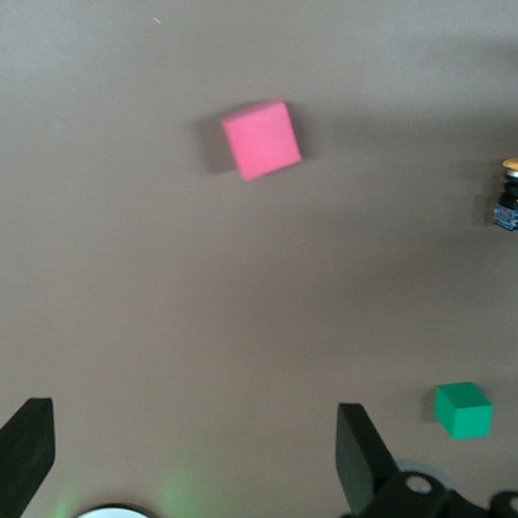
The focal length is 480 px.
Input: How deep is the pink cube relative to the fingertips, in the gripper's pointing direction in centimetres?
Output: 31.1 centimeters.
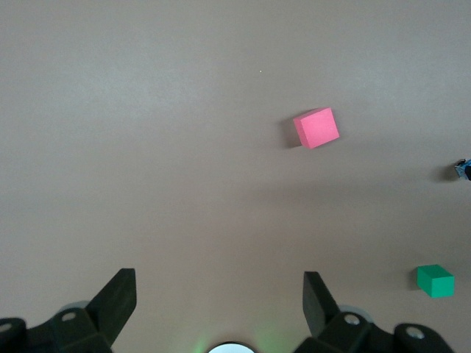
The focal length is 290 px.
Input: How deep is the pink cube relative to the fingertips, in the gripper's pointing direction in centimetres?
Output: 37.7 centimeters.
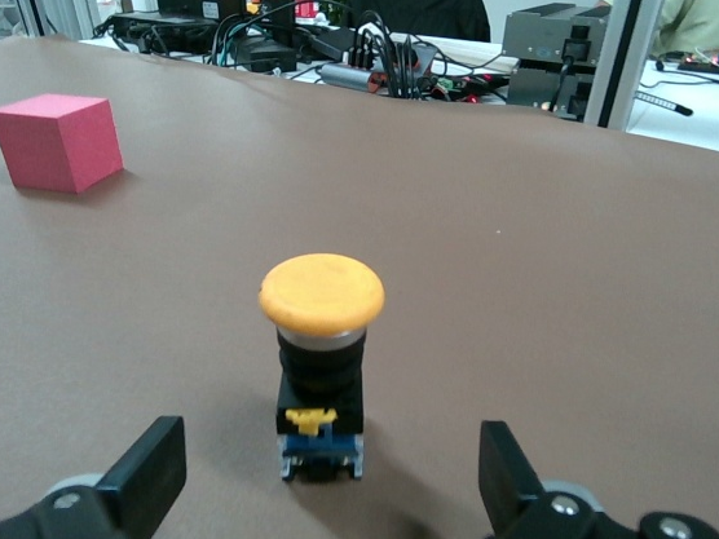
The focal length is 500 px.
Input: How deep is the pink cube relative to the fingertips, in the gripper's pointing direction in centimetres?
Output: 21.1 centimeters.
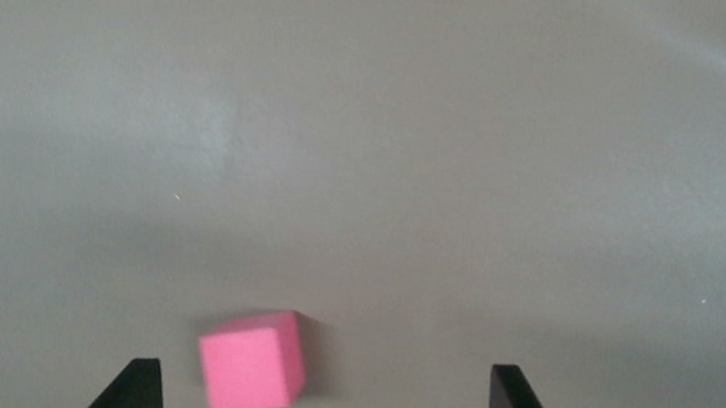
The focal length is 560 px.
Input: How deep is the pink cube relative to the fingertips, in the gripper's pointing direction in centimetres?
Output: 23.9 centimeters.
